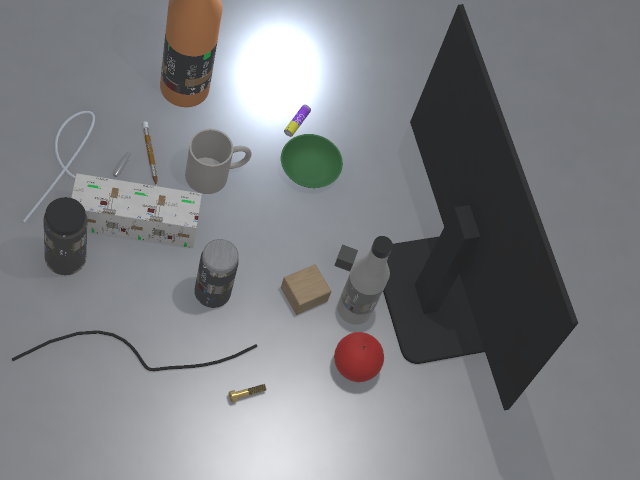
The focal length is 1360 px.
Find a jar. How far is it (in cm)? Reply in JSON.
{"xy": [65, 236], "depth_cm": 208.8}
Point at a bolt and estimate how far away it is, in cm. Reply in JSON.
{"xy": [246, 392], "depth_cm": 214.7}
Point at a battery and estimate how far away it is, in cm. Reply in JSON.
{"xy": [297, 120], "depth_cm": 239.6}
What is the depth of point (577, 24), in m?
2.63
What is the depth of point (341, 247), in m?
2.28
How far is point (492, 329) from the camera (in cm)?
205.2
